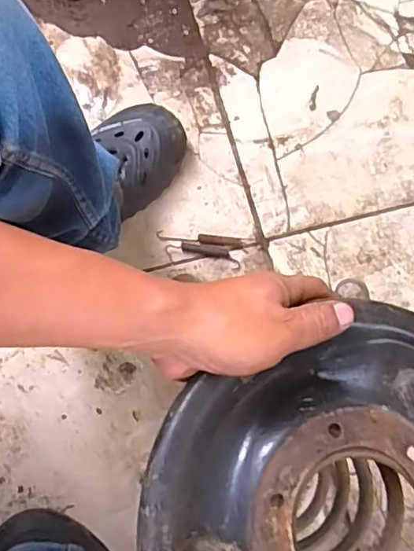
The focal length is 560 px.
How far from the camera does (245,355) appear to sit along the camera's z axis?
321mm

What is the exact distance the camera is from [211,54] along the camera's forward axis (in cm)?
75.9

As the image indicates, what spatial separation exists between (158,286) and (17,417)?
423 millimetres

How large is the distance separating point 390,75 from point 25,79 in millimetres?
596

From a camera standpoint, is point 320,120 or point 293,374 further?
point 320,120

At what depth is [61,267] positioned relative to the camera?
28.4 centimetres

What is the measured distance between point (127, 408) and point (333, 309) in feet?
1.23

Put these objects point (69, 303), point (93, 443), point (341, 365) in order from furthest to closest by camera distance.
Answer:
point (93, 443) > point (341, 365) > point (69, 303)

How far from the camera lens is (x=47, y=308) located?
282mm

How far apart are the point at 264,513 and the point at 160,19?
2.184 ft

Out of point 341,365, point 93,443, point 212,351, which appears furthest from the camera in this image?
point 93,443

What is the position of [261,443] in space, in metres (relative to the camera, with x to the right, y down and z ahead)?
(0.033, 0.104, 0.367)

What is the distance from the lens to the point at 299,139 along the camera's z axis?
74.2cm

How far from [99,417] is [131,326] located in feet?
1.28

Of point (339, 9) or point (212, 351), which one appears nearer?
point (212, 351)

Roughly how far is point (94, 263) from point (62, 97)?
165mm

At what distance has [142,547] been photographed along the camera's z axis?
0.33 m

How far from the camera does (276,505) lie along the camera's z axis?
14.05 inches

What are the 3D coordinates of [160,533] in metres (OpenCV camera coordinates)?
(-0.028, 0.143, 0.326)

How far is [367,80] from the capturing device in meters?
0.76

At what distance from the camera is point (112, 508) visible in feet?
2.12

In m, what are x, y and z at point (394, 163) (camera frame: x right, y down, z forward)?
(0.245, -0.151, 0.745)
